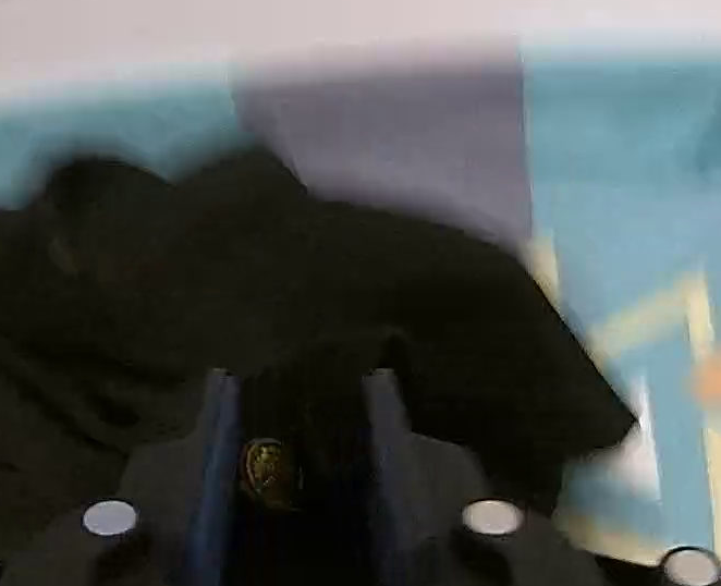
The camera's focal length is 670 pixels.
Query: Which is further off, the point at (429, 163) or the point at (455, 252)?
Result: the point at (429, 163)
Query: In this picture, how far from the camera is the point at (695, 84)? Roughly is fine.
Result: Looks like 0.32 meters.
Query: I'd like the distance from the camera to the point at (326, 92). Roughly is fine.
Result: Roughly 0.36 meters.
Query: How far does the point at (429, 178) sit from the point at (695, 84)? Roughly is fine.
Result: Looks like 0.16 meters.
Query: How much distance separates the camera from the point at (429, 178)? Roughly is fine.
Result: Estimated at 0.35 meters.
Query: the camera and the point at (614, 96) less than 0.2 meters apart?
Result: no
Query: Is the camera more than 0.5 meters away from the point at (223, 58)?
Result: no
